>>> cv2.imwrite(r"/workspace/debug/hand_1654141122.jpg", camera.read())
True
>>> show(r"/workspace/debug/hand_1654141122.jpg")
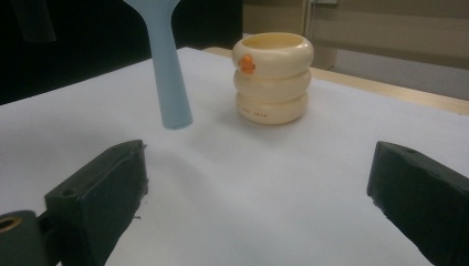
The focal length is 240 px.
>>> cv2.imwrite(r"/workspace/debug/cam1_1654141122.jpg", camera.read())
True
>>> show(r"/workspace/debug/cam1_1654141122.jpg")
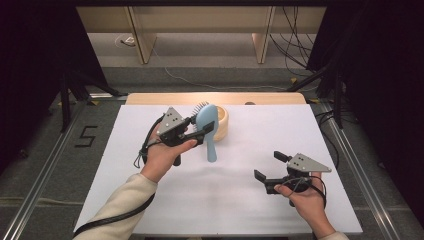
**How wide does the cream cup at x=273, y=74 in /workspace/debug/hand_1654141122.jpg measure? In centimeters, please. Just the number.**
9.7

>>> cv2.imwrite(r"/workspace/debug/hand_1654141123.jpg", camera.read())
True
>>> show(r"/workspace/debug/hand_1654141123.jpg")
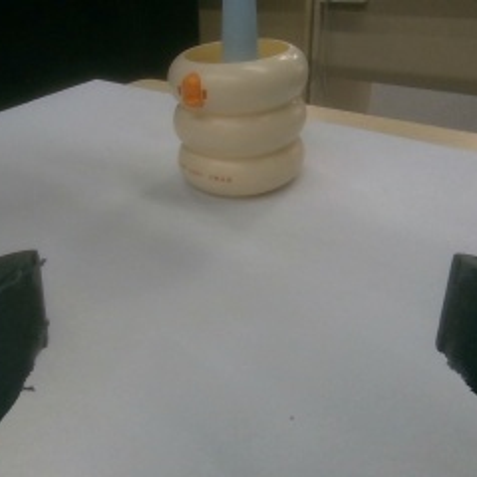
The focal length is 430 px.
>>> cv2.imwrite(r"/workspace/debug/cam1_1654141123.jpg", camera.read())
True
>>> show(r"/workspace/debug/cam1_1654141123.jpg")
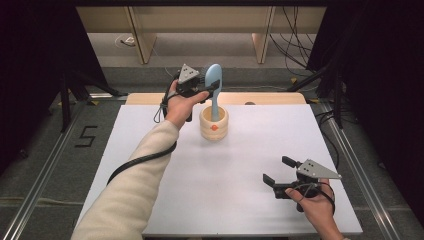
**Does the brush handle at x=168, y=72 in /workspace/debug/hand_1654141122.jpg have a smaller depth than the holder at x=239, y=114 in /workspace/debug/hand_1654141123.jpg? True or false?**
true

